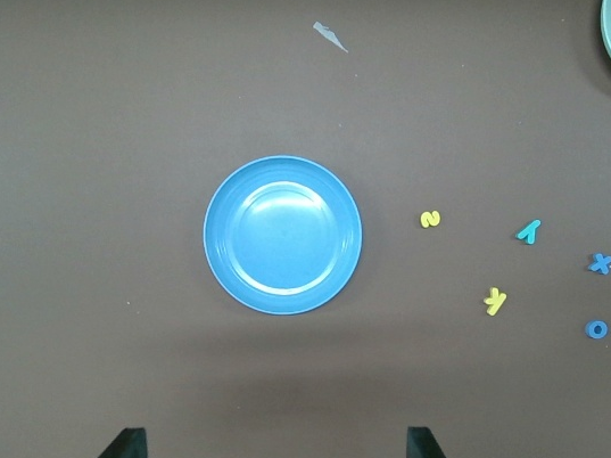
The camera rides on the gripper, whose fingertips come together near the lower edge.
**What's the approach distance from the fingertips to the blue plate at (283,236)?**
16 inches.

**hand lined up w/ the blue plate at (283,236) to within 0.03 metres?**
No.

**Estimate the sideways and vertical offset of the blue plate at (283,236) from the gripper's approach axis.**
1 inch left and 3 inches up.

